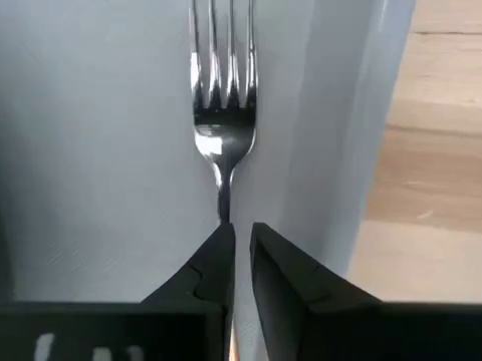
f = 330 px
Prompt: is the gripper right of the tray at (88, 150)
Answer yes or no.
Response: Yes.

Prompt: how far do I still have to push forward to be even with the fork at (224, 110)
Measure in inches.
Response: 0.3 in.

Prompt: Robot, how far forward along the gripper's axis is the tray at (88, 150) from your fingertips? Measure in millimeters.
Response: Roughly 13 mm ahead of the tips.

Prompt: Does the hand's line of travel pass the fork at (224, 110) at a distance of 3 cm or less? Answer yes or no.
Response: No.

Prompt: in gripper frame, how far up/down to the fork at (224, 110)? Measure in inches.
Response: Move the gripper 1.6 in up.

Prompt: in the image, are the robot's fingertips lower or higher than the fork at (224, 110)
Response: In the image, the robot's fingertips appear lower than the fork at (224, 110).

